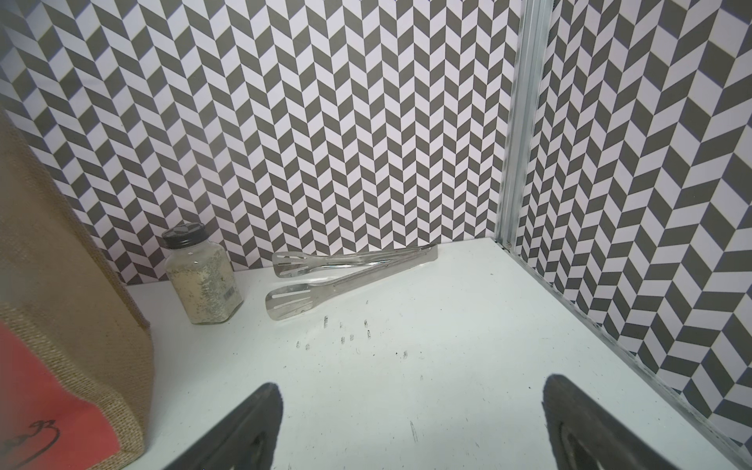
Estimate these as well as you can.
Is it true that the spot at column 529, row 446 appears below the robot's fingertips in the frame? Yes.
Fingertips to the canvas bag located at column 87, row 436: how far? Looks like 0.250 metres.
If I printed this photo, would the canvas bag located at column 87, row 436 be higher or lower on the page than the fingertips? The canvas bag located at column 87, row 436 is lower in the photo.
